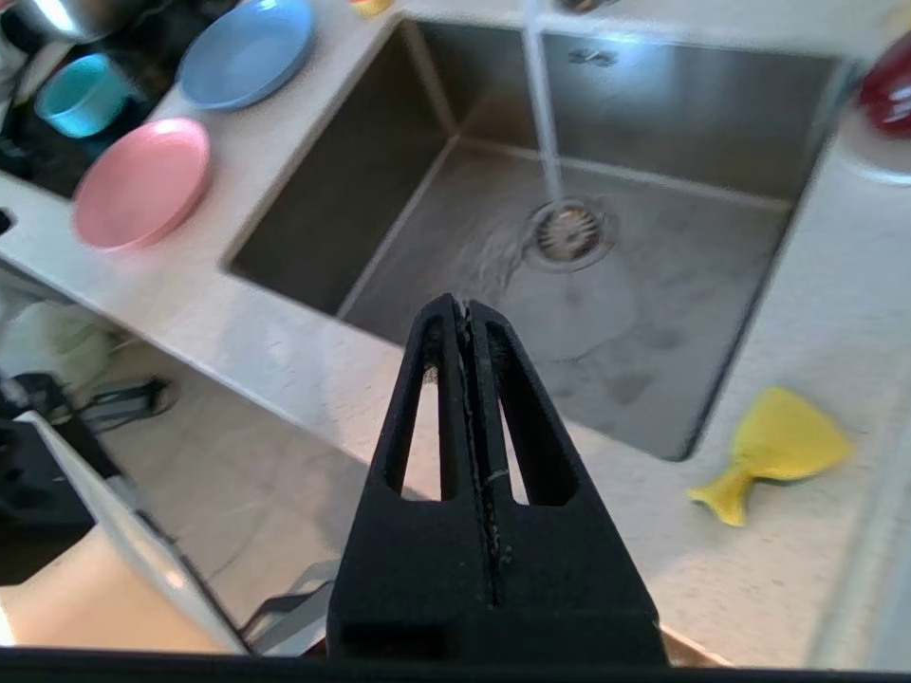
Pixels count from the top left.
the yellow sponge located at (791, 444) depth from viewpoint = 40 cm
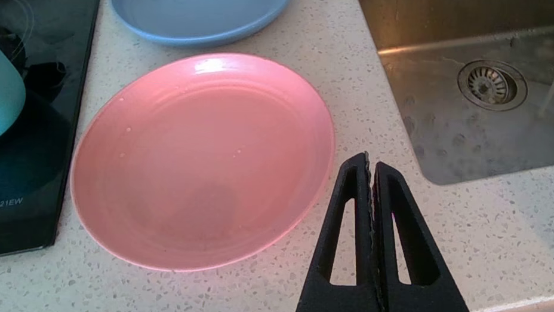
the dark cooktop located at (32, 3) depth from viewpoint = 43 cm
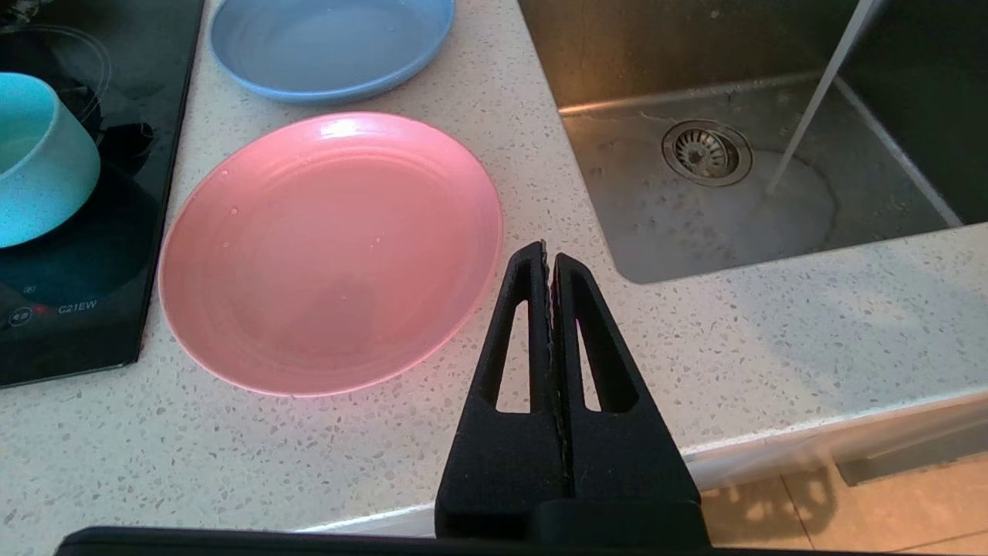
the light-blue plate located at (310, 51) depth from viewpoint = 42 cm
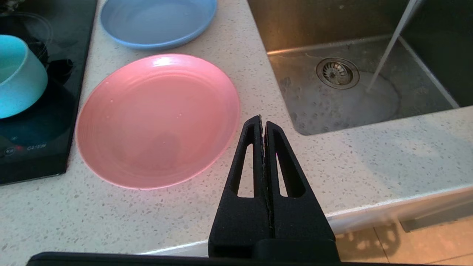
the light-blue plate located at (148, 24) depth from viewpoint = 42 cm
